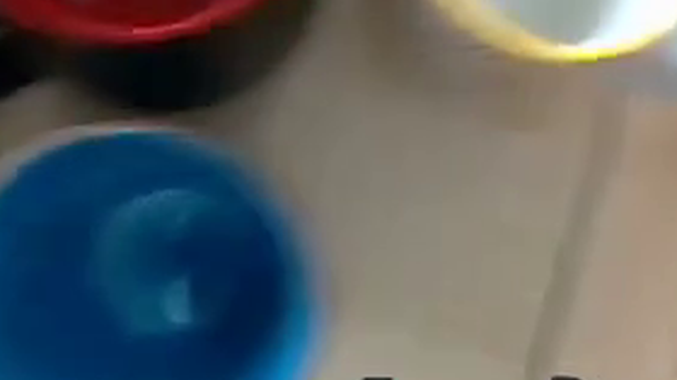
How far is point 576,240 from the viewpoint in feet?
1.125

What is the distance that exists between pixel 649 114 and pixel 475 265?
0.341 ft

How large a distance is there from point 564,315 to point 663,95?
0.108m

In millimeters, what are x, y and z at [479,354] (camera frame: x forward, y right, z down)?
(338, 63, 73)

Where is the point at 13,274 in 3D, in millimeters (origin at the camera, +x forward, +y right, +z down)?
(212, -85, 23)

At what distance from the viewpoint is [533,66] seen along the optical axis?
341 millimetres

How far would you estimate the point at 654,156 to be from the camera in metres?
0.346

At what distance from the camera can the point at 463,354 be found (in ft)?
1.107

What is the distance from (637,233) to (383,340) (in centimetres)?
12.5

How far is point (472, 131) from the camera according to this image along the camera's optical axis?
33.8cm

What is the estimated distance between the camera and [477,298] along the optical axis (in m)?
0.338

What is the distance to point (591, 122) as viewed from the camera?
34.3 cm

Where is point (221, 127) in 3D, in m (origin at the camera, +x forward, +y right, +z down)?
(0.330, -0.047, -0.025)

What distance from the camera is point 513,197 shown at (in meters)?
0.339

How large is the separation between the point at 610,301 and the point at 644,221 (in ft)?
0.129

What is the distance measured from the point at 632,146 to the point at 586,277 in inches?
2.44

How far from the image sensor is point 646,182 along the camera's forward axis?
0.346 meters

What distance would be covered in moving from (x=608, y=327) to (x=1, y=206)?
0.844 ft
